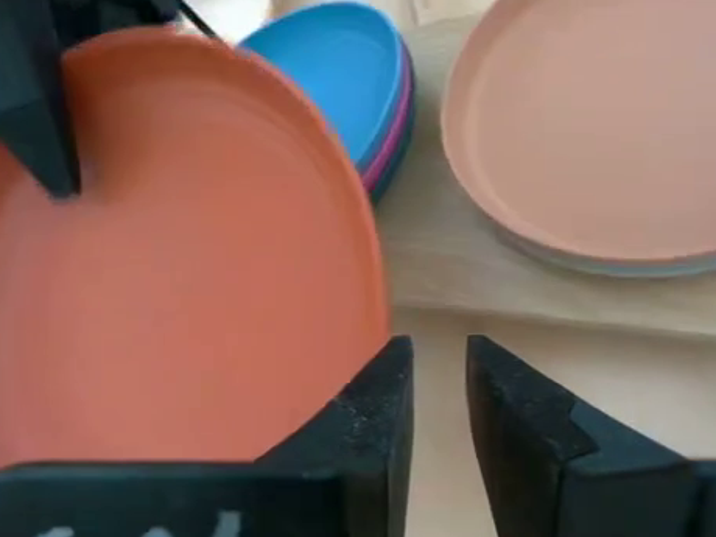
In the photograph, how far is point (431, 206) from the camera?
11.21 inches

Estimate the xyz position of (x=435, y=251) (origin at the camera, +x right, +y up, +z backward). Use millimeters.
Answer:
(42, 9, -271)

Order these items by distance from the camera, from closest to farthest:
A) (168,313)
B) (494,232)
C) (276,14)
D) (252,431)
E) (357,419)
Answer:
(357,419)
(252,431)
(168,313)
(494,232)
(276,14)

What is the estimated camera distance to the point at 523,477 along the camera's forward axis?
0.071 m

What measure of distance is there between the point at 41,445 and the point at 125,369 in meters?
0.041

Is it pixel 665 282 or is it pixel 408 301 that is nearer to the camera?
pixel 665 282

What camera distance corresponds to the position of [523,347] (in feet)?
0.888

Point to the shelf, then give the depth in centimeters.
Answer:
(586,302), 21.9 centimeters

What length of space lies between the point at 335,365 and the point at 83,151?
131 mm

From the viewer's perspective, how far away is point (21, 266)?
21.4 centimetres

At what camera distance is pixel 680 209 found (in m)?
0.211

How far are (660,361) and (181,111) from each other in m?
0.238

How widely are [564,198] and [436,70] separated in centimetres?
13.7

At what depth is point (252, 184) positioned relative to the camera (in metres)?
0.177

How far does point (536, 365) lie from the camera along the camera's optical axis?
0.263 metres

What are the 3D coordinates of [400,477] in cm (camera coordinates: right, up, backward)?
(0.6, -3.0, -7.1)

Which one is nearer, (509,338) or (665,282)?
(665,282)

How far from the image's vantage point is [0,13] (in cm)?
17.2
